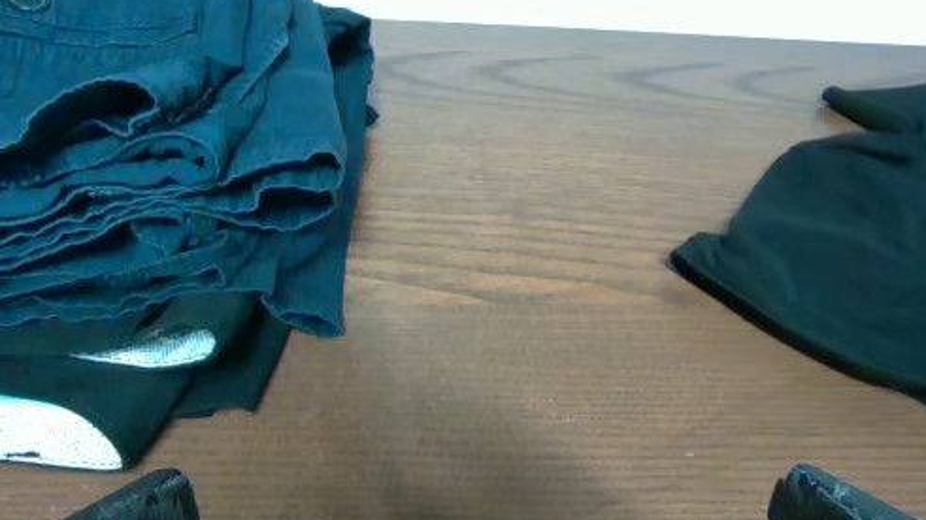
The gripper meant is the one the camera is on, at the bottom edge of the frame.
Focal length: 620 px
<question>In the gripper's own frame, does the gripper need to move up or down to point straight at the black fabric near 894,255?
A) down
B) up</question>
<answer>A</answer>
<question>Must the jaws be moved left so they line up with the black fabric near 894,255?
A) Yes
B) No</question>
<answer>B</answer>
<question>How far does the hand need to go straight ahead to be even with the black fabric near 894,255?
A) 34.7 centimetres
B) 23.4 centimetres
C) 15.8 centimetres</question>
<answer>B</answer>
